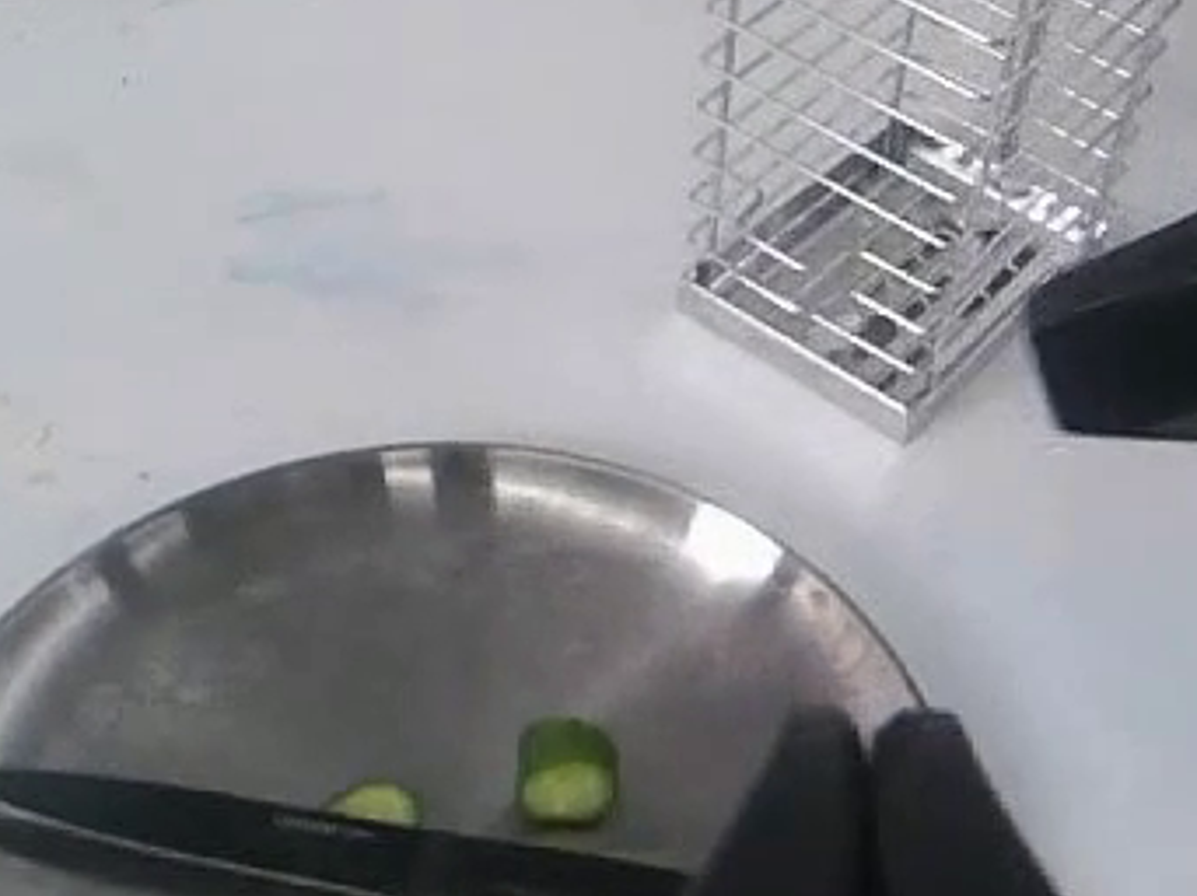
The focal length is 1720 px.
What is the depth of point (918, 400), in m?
0.585
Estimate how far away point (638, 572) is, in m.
0.516
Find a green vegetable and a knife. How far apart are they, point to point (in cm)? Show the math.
Green vegetable: pixel (565, 754), depth ≈ 44.1 cm
Knife: pixel (544, 894), depth ≈ 42.6 cm
Offset across the image ≈ 3.1 cm
Depth offset = 44.1 − 42.6 = 1.5 cm
Total distance = √(offset across the image² + depth offset²) = √(3.1² + 1.5²) = 3.4 cm
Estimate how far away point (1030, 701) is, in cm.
50.5
